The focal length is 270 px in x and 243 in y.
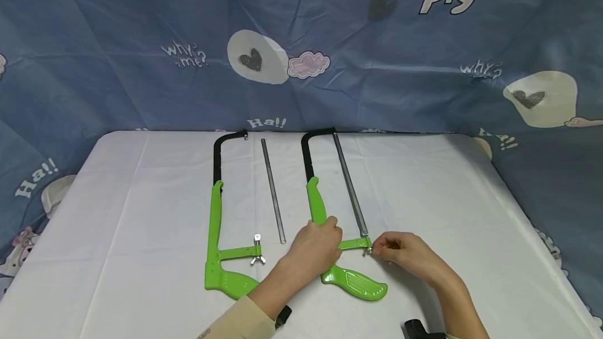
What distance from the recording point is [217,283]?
46.7cm

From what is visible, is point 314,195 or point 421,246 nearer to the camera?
point 421,246

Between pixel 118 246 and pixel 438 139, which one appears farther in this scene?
pixel 438 139

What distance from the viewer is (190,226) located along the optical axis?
53.2 cm

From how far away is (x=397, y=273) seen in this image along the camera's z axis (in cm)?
50.6

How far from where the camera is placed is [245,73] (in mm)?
533

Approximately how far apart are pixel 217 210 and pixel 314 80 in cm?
35.6

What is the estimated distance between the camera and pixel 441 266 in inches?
17.38

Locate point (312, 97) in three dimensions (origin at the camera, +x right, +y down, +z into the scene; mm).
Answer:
(24, -174, 584)

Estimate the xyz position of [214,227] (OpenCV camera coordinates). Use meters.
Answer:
(-0.171, 0.126, 0.531)

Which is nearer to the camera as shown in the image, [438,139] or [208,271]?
[208,271]

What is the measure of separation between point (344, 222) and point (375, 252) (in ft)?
0.280

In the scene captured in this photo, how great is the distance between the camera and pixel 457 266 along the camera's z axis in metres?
0.522

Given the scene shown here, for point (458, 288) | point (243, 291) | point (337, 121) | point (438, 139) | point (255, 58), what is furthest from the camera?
point (438, 139)

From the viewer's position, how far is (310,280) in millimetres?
407

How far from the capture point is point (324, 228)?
0.471 meters

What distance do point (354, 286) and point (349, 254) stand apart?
2.50 inches

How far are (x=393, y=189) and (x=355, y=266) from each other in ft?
0.721

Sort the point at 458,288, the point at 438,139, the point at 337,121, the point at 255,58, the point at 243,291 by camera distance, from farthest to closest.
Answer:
the point at 438,139, the point at 337,121, the point at 255,58, the point at 243,291, the point at 458,288

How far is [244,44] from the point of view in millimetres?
480

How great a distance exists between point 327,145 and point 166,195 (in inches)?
15.82

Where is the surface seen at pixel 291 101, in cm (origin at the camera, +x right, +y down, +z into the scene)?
(-2.3, -17.1, 60.6)

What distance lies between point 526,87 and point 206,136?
0.695 metres
